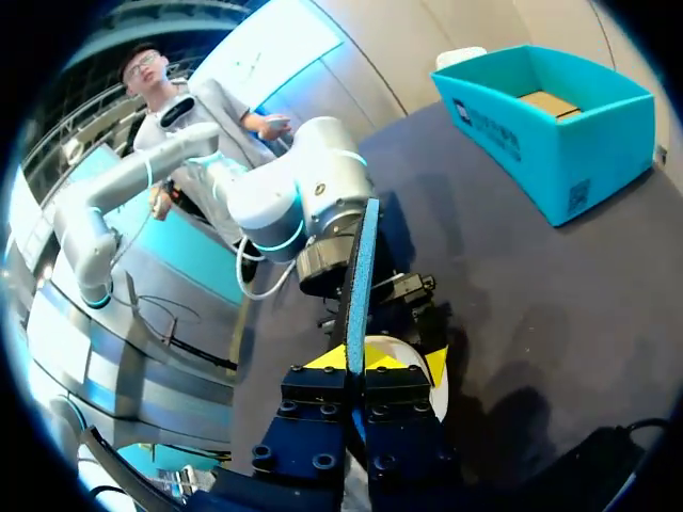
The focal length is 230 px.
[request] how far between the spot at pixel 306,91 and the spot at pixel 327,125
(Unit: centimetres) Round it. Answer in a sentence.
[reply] The real-world distance between the spot at pixel 306,91 and the spot at pixel 327,125 is approximately 161 centimetres.
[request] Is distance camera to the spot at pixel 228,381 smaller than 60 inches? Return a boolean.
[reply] True
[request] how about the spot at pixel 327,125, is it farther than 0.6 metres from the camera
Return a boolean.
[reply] False
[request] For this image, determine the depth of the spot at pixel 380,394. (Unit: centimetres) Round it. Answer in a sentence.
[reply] The camera is separated from the spot at pixel 380,394 by 7 centimetres.
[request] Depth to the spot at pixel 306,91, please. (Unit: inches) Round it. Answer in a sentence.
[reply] Relative to the camera, the spot at pixel 306,91 sits at a depth of 53 inches.
